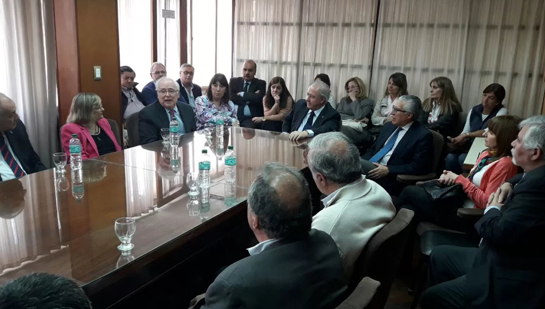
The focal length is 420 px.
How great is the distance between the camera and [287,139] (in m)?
3.83

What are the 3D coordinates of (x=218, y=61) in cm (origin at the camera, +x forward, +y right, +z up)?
(807, -103, 179)

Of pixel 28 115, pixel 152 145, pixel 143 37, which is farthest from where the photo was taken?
pixel 143 37

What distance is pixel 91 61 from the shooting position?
4344 millimetres

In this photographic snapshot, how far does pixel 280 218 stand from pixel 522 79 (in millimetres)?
4999

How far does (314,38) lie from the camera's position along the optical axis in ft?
20.6

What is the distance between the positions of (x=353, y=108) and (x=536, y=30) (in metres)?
2.33

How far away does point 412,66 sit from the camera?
5.70 m

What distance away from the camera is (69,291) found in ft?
2.42

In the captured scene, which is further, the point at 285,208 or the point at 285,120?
the point at 285,120

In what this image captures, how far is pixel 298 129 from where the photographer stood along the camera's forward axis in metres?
4.18

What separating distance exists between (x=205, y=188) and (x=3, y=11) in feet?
10.5

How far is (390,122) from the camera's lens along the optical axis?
3.84 m

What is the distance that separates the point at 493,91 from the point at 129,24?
468cm

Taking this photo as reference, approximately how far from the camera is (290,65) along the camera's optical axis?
257 inches

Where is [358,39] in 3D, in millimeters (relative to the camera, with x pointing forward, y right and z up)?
(5986, 1234, 1639)

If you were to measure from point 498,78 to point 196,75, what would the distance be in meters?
4.82

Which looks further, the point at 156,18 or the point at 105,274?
the point at 156,18

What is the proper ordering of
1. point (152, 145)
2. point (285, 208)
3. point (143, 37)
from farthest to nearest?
1. point (143, 37)
2. point (152, 145)
3. point (285, 208)

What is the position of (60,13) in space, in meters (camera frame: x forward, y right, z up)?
(4.18, -2.12, 1.41)

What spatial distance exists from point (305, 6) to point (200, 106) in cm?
283

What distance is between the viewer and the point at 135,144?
386cm

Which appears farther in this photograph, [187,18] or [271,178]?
[187,18]
